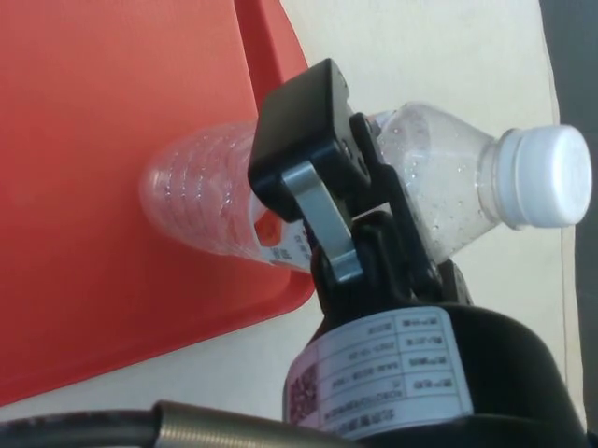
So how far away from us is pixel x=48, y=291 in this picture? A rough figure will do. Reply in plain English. Depth: 38 cm.
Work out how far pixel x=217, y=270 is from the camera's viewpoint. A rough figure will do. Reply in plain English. It's about 41 cm away.
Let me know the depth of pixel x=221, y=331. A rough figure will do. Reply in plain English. Roughly 42 cm.
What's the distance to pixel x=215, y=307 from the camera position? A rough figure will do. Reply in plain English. Pixel x=215, y=307 sits about 42 cm away.
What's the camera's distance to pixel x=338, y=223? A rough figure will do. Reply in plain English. I'd estimate 17 cm.
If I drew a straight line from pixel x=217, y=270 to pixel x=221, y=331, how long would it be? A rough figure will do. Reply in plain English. 5 cm or so.
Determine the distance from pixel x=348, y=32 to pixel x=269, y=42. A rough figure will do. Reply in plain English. Just about 7 cm.
